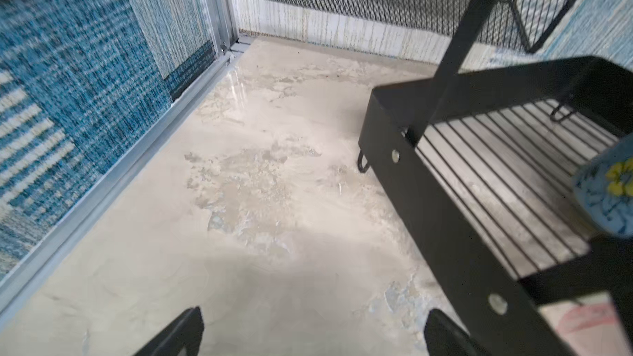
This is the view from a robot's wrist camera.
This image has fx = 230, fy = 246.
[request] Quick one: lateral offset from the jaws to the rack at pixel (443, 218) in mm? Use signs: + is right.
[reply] 72
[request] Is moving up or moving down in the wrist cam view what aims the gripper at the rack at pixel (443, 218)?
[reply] up
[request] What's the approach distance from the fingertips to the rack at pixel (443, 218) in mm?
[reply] 47
